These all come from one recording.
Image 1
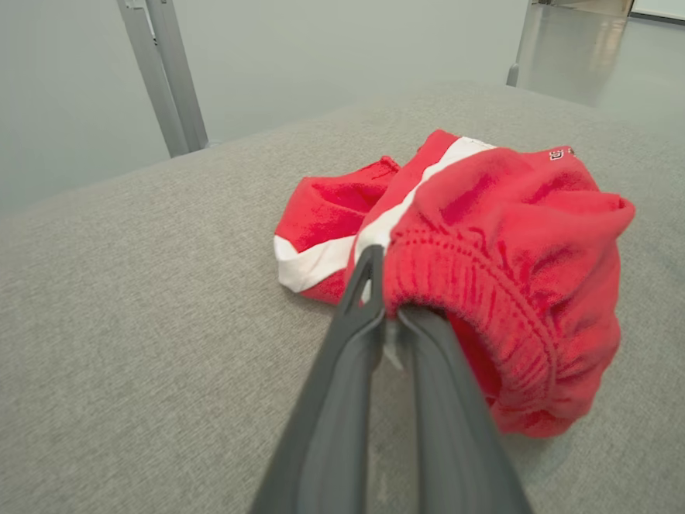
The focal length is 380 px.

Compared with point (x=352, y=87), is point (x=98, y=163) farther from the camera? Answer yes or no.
no
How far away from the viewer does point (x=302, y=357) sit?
19.4 cm
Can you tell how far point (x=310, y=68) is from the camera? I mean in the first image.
74.4 cm
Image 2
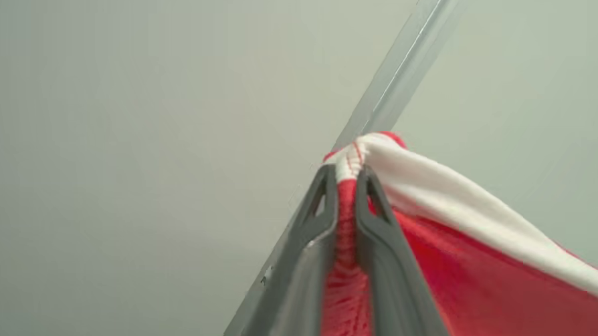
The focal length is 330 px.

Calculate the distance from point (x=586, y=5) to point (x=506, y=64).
20.3 cm
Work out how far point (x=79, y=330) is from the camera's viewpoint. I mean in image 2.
46.6 cm
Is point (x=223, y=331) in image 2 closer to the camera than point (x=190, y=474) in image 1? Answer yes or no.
no
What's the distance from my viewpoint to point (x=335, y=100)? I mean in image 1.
81.8 cm
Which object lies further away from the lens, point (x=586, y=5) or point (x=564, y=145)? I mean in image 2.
point (x=564, y=145)
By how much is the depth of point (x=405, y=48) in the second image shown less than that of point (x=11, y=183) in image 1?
10.0 cm
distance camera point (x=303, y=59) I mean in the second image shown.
42.1 cm
